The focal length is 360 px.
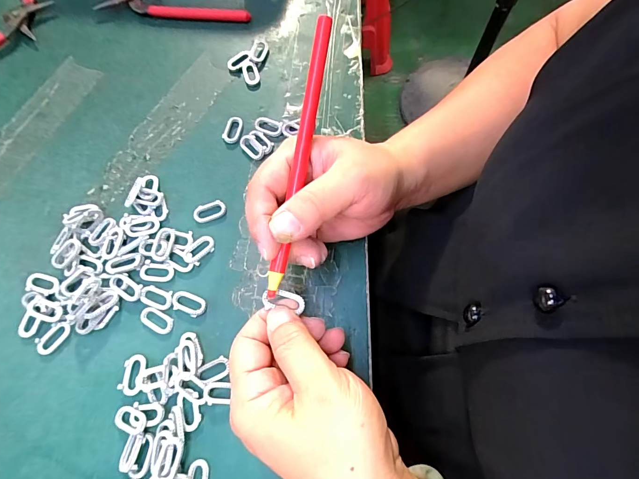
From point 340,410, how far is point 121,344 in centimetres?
17.2

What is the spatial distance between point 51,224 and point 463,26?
147.8cm

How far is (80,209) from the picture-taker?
0.28 metres

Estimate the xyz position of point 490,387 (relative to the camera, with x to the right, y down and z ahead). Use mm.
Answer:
(75, 65, 156)

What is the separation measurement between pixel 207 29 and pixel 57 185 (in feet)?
0.64

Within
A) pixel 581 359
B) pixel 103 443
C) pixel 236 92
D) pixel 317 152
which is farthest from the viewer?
pixel 236 92

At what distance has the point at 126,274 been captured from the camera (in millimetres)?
258

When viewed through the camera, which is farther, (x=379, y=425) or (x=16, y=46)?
(x=16, y=46)

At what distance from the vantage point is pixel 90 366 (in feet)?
0.80

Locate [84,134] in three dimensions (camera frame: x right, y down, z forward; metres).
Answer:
(-0.201, -0.090, 0.305)

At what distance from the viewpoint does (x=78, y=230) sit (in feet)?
0.89

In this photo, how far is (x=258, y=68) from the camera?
31.7cm

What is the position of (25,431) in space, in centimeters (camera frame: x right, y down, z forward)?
(-19.1, 12.5, 23.3)

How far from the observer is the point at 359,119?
0.30 metres

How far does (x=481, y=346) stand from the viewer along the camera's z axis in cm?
16.3

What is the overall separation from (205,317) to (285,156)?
0.13 metres

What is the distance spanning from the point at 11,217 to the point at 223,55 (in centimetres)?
22.1

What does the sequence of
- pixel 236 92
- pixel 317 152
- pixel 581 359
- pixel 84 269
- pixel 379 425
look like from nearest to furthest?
pixel 581 359
pixel 379 425
pixel 317 152
pixel 84 269
pixel 236 92

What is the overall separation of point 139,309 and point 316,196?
16.0 cm

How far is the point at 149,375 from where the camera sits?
23.2 centimetres

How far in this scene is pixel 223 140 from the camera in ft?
0.97

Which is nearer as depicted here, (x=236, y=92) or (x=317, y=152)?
(x=317, y=152)

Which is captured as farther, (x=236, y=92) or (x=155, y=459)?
(x=236, y=92)
